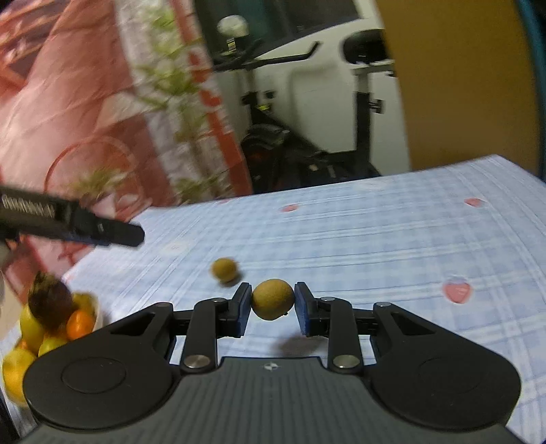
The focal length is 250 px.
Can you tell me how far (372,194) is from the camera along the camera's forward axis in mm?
346

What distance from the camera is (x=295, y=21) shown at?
1.12m

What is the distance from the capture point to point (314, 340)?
167 mm

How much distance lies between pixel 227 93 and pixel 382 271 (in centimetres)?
151.5

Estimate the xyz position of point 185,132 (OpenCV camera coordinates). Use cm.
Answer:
(-37.1, -40.1, 101.0)

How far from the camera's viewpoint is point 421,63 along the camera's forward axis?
360 mm

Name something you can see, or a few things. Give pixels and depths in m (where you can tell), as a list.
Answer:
- checked tablecloth (375, 246): 0.240 m
- dark mangosteen (51, 299)
- white fruit bowl (97, 313): 0.214 m
- small brown-yellow round fruit (273, 299): 0.126 m
- red plant-print backdrop (85, 119): 0.708 m

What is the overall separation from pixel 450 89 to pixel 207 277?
1.737 ft

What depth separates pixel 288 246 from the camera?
28.9cm

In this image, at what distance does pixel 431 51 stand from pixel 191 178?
99.5 cm

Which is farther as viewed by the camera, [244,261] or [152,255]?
[152,255]

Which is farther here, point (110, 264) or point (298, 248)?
point (110, 264)

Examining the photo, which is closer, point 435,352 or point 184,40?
point 435,352

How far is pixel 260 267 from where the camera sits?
0.879ft

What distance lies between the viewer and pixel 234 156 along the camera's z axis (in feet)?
3.90

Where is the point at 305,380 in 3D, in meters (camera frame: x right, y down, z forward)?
(0.008, 0.035, 0.050)

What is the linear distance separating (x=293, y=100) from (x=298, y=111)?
70mm

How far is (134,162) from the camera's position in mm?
888
